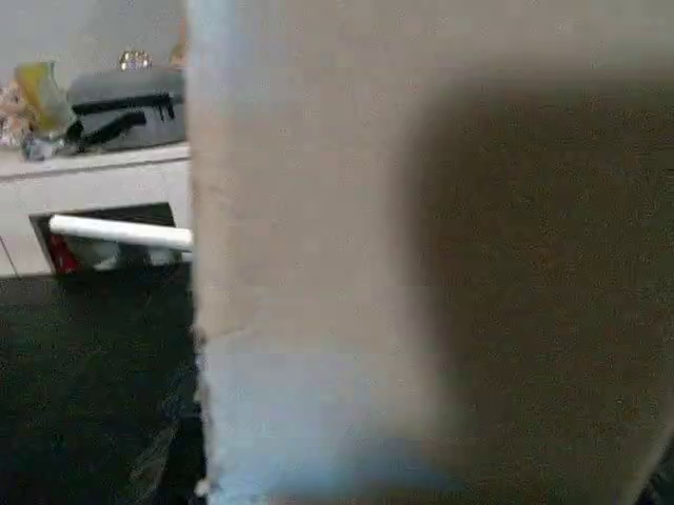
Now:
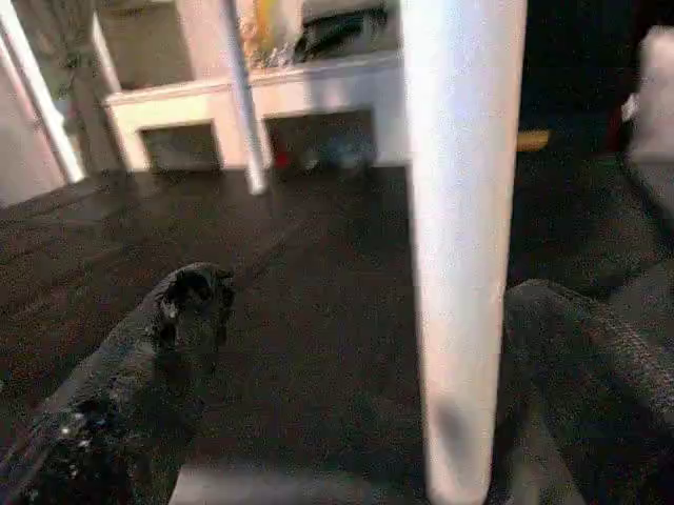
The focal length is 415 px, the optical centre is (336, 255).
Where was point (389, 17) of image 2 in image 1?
[176, 111]
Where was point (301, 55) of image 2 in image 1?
[75, 145]
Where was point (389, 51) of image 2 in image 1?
[181, 144]
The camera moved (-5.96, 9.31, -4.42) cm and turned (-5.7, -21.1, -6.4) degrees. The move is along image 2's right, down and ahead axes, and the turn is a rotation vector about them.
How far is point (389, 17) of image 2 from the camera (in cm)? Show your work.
Same point in image 1: (176, 111)
Lens distortion: small
Corrected for the turn = (176, 111) rotated by (5.7, 21.1, 6.4) degrees = (351, 65)
Parallax in y = 65 - 17 = 48 px
Pixels from centre = 65 - 255 = -190 px
Depth = (focal length * move down - pixels from centre * move ahead) / parallax = (415 * 9.31 - (-190) * (-4.42)) / 48 = (3863.65 - 839.8) / 48 = 3023.85 / 48 = 63.0 cm
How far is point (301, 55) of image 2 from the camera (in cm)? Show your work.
Same point in image 1: (75, 145)
Lens distortion: small
Corrected for the turn = (75, 145) rotated by (5.7, 21.1, 6.4) degrees = (264, 100)
Parallax in y = 100 - 55 = 45 px
Pixels from centre = 100 - 255 = -155 px
Depth = (focal length * move down - pixels from centre * move ahead) / parallax = (415 * 9.31 - (-155) * (-4.42)) / 45 = (3863.65 - 685.1) / 45 = 3178.55 / 45 = 70.6 cm
